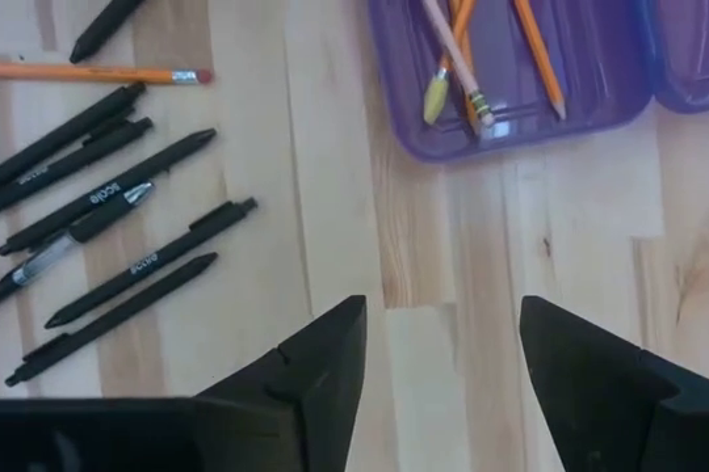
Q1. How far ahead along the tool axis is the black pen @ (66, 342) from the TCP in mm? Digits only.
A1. 118

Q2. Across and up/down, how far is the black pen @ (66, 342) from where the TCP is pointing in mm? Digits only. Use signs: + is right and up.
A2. [-212, -91]

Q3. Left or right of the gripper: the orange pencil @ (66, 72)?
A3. left

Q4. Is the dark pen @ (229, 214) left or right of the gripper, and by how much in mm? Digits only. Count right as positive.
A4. -113

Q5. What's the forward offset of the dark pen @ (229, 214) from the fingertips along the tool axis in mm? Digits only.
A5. 143

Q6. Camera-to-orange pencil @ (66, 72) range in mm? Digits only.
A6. 247

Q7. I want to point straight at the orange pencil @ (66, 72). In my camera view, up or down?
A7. up

